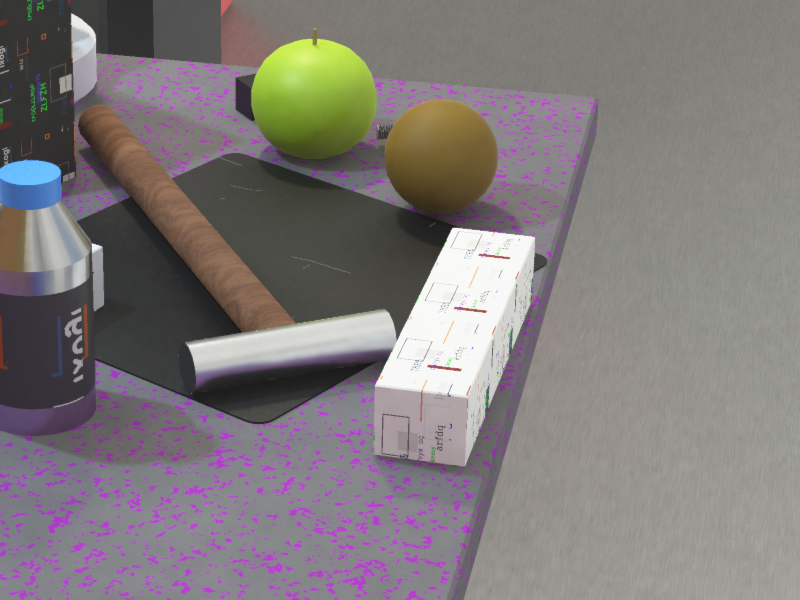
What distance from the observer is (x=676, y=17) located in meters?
4.17

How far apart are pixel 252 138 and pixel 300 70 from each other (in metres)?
0.08

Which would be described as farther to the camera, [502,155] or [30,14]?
[502,155]

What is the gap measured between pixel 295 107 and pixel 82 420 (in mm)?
334

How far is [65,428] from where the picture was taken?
1.32 m

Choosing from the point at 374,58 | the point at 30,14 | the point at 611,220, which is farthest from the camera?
the point at 374,58

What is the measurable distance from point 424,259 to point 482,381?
0.20 m

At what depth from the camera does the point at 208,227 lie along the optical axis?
1.48m

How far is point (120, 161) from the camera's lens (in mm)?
1569

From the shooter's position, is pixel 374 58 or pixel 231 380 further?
pixel 374 58

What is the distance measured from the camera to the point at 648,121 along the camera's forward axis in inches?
148.94

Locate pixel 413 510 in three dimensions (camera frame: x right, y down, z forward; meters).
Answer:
(0.006, 0.100, 1.259)

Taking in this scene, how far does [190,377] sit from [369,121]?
320mm

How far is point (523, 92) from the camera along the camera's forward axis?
1.74 meters

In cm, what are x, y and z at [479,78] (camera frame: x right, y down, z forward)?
(11.7, -32.6, 391.6)

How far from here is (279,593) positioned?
1190 mm

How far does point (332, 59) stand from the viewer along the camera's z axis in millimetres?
1601
